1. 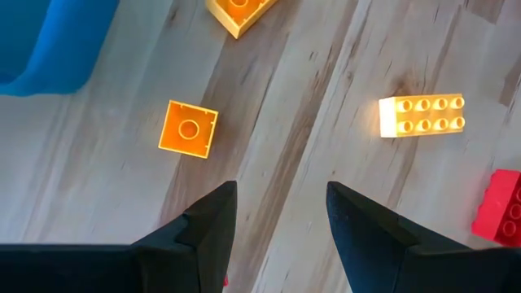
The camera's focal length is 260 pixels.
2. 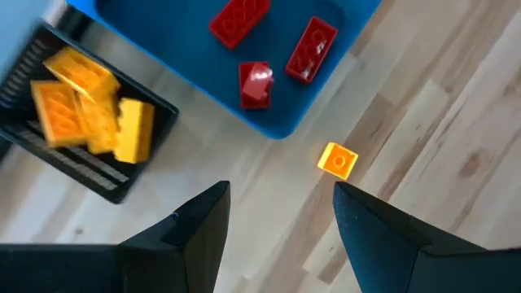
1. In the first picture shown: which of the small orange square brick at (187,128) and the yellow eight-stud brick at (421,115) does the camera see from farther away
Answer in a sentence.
It would be the yellow eight-stud brick.
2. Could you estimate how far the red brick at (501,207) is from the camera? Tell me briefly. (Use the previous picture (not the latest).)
22.8 centimetres, roughly.
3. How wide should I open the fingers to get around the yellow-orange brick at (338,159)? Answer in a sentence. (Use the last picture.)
I'd say 3.8 centimetres.
